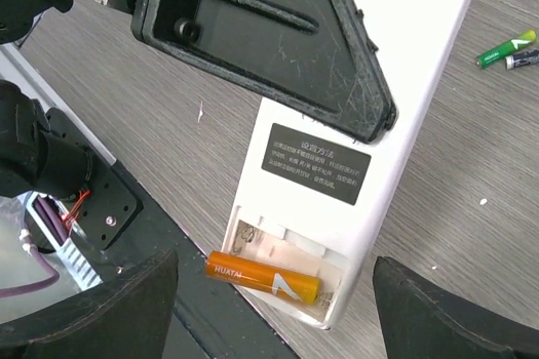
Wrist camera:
**will need to grip the orange battery, how wide is it
Roughly is fine.**
1 centimeter

**How big is the orange battery along its longest side?
A. 4 centimeters B. 7 centimeters C. 12 centimeters**
A.

**Estimate the distance from the camera to the remote control.
A. 13 centimeters B. 59 centimeters C. 28 centimeters**
A.

